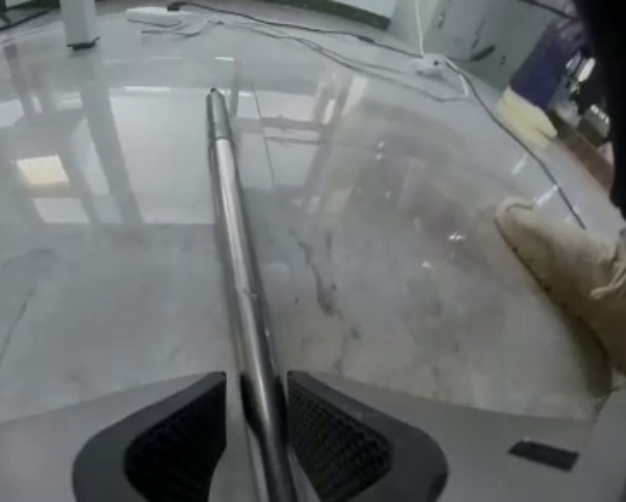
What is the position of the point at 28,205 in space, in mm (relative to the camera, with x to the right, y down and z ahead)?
(-170, -30, 99)

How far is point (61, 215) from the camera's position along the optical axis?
105mm

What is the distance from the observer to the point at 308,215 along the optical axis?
0.152 meters

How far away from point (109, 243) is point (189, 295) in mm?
53

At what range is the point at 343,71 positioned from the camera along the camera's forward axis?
1.226 feet

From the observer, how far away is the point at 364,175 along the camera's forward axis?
0.668ft

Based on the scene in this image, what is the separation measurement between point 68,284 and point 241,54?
392mm

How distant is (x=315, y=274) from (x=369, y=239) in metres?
0.048

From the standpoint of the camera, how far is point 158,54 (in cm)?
27.6

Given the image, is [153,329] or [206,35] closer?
[153,329]

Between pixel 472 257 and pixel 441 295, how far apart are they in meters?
0.058

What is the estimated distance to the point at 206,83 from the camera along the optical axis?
0.795 feet

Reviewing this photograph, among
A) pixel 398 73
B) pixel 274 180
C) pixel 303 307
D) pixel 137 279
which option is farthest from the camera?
pixel 398 73

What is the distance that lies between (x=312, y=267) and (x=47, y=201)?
167 mm

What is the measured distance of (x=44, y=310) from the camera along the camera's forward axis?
3.02 inches

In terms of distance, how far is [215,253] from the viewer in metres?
0.132

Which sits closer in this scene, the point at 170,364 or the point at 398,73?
the point at 170,364

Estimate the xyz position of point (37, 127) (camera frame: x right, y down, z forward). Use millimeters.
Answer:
(-235, -114, 136)

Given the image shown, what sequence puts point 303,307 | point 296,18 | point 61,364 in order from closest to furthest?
point 61,364 < point 303,307 < point 296,18

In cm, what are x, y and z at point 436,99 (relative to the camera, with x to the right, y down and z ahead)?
(22.6, -26.1, 42.1)

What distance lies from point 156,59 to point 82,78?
104mm

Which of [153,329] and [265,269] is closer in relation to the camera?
[153,329]

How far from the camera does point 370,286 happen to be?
150 millimetres
